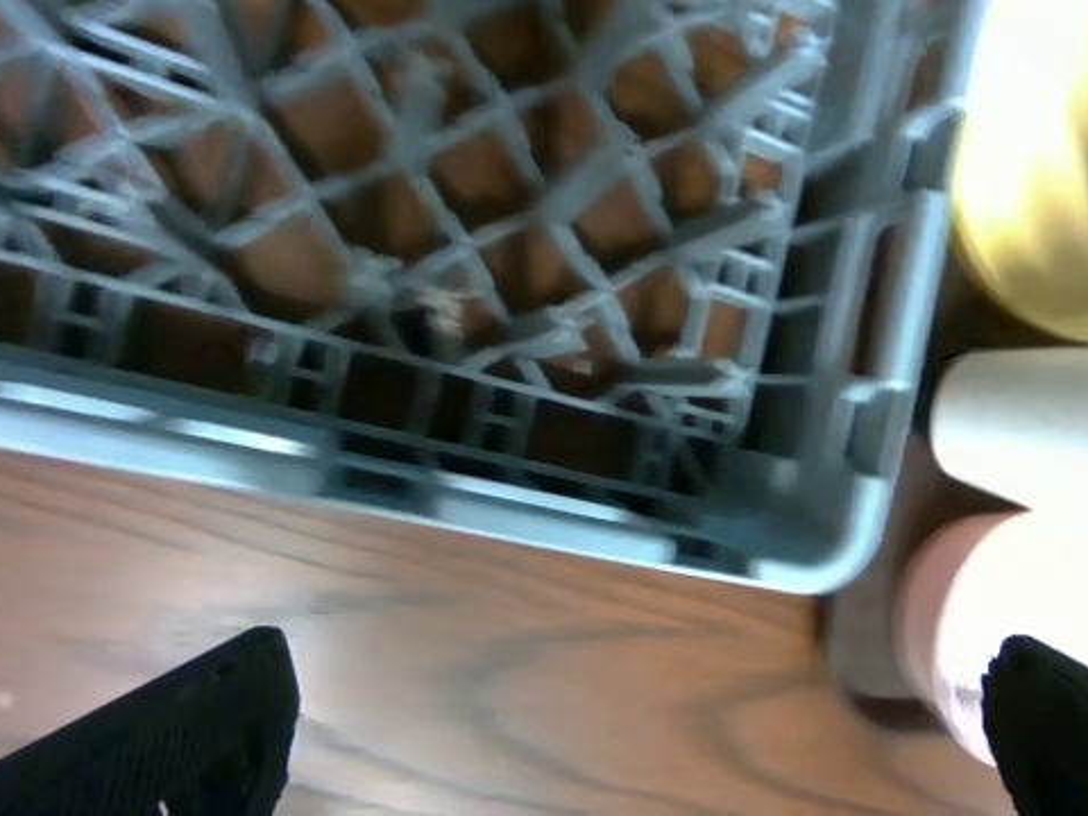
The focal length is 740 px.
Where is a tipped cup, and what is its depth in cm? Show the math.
Location: (1037, 431)
Opposite edges: (1043, 512), (1071, 348)
Size in the image = √((1071 − 1043)² + (512 − 348)²) = 166 px
Real size ≈ 7.0 cm
Depth = focal length × real size ÷ size in the image = 740 × 7.0 ÷ 166 = 31.2 cm
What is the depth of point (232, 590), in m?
0.261
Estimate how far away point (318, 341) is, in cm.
25.6
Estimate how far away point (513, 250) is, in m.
0.284
